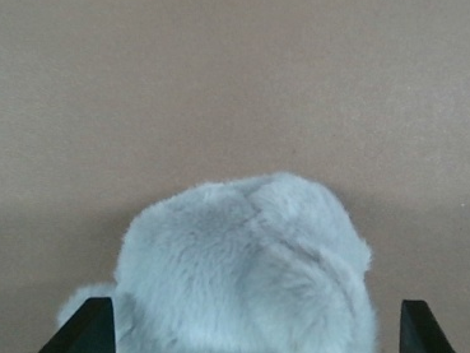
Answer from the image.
1. how to center the jaws on the plush toy? left or right, up or down, how much
Give it in centimetres.
left 0.2cm and up 2.0cm
